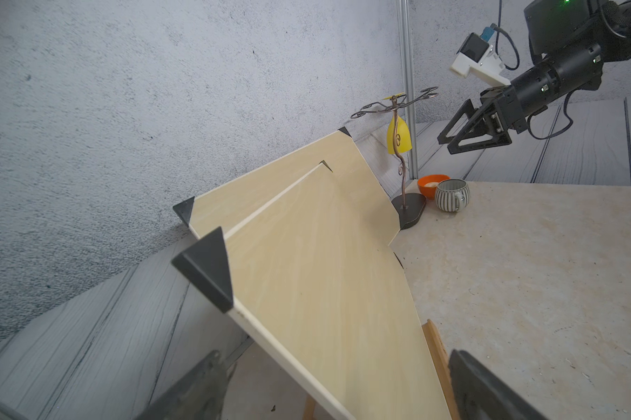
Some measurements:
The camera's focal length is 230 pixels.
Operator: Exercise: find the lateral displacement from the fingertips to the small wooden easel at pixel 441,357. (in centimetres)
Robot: right 15 cm
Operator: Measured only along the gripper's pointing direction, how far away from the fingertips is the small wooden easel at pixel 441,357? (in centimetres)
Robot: approximately 15 cm
